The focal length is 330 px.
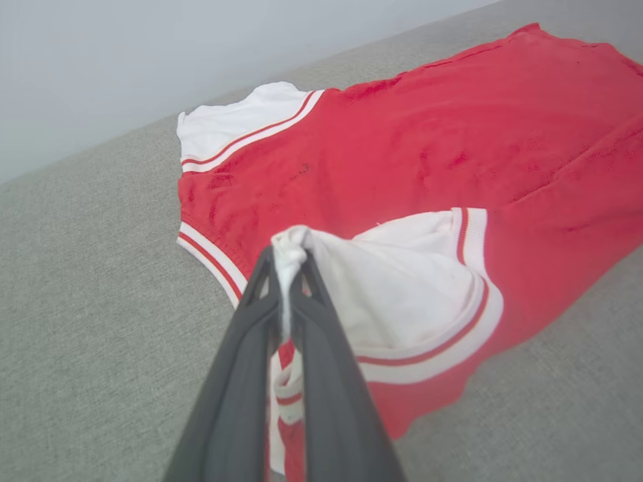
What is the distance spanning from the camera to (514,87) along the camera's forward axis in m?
0.32

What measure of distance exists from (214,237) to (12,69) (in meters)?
0.44

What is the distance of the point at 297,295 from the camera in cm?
8.2

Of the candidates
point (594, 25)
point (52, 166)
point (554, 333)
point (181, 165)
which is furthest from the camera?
point (594, 25)

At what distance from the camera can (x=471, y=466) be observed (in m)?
0.16

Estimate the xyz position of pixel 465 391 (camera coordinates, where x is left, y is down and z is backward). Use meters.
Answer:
(-0.075, 0.079, -0.177)

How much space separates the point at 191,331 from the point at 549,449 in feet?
0.66

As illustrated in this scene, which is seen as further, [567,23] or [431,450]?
[567,23]

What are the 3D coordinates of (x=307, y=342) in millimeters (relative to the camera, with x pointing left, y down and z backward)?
(3, 22, -72)

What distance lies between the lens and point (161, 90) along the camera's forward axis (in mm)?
501

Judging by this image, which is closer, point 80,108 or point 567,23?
point 567,23

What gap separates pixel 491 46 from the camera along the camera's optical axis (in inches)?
14.69

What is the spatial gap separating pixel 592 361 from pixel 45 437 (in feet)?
1.00

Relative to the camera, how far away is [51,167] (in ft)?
1.13

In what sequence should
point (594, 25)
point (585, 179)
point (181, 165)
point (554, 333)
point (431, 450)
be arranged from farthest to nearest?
point (594, 25), point (181, 165), point (585, 179), point (554, 333), point (431, 450)

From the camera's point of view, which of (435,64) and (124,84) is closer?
(435,64)

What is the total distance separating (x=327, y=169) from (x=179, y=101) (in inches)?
15.50

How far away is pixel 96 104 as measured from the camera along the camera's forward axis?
47.1 centimetres

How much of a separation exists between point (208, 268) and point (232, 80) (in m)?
0.44

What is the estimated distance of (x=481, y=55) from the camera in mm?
360

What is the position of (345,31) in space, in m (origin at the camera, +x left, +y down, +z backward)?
(-0.044, -0.378, -0.575)

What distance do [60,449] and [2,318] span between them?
115 millimetres

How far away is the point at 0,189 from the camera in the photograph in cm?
32.7
